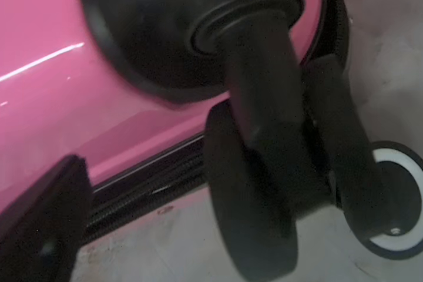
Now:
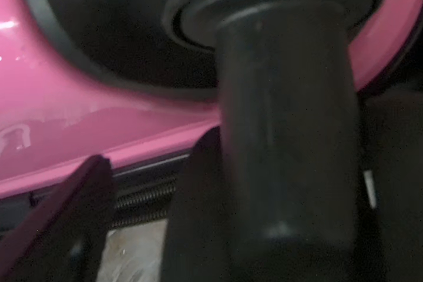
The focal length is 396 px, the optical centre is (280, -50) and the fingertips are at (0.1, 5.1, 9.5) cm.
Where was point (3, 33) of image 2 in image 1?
[75, 51]
